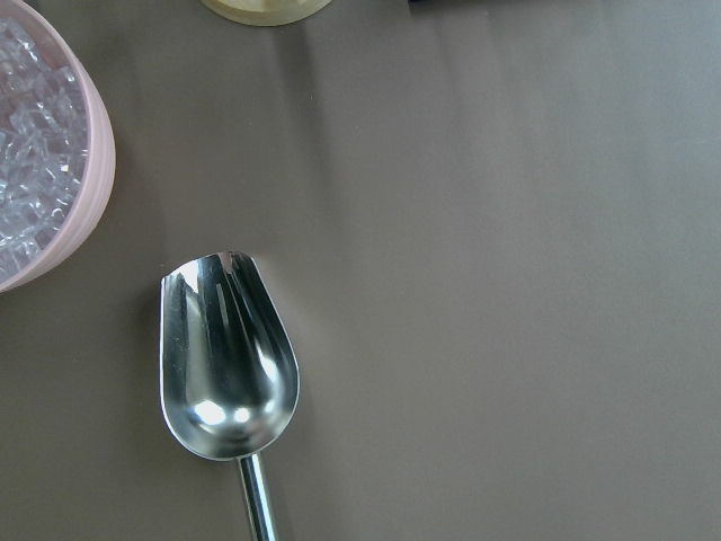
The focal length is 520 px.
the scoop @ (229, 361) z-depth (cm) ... 37.5
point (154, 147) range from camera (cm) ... 40.5
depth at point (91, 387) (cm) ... 40.0
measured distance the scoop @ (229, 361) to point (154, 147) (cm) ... 17.6
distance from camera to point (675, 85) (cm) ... 40.0
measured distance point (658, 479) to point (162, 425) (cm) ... 37.8
